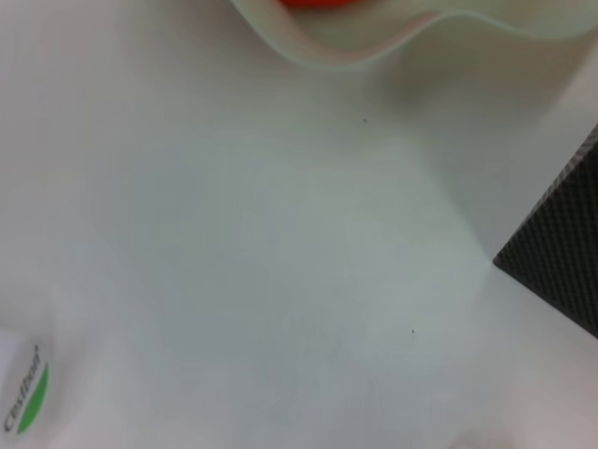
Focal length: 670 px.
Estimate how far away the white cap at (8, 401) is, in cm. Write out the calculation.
Actual span ≈ 3.0 cm
Endpoints: (8, 331), (8, 441)
Span in pixels = 441 - 331 = 110 px
Distance from the camera = focal length * actual span / span in pixels = 670 * 3.0 / 110 = 18.3 cm
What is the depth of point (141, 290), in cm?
22.7
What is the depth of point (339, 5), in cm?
24.5
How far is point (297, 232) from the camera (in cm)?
23.2
